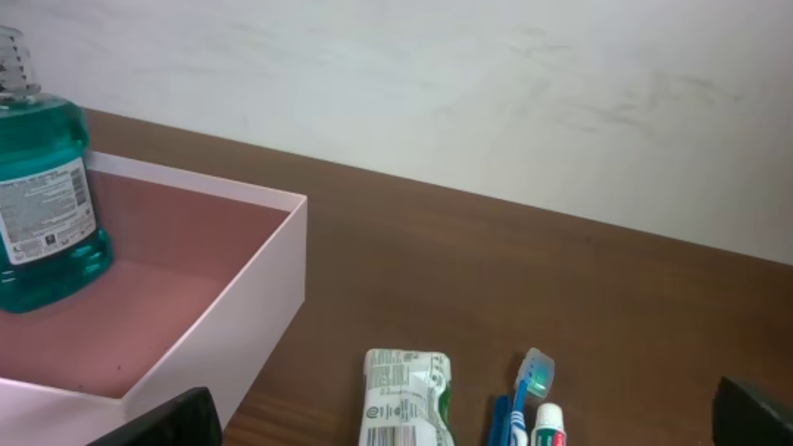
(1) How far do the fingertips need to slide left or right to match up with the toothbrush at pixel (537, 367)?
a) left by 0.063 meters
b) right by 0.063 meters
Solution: b) right by 0.063 meters
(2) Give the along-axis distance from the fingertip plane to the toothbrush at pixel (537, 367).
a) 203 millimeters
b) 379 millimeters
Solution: a) 203 millimeters
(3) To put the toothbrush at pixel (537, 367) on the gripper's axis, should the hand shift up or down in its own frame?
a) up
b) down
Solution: b) down
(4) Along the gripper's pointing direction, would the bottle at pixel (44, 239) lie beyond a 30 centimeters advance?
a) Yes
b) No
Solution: b) No
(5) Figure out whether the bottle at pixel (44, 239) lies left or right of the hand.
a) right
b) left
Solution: b) left
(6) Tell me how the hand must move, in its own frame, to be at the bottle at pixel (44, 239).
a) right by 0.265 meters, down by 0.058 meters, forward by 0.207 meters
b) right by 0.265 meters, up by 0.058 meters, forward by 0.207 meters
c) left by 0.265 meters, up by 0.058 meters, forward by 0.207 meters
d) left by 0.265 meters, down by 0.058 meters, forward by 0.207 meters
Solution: d) left by 0.265 meters, down by 0.058 meters, forward by 0.207 meters
